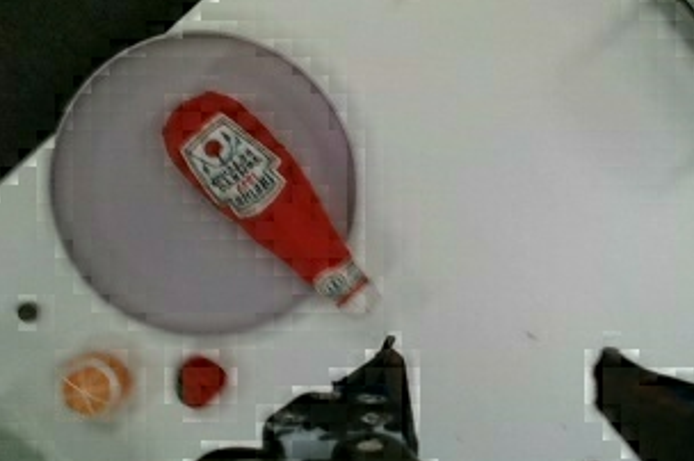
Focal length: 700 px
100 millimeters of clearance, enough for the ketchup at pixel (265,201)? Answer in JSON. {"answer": true}
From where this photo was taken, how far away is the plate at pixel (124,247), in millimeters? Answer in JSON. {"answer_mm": 564}
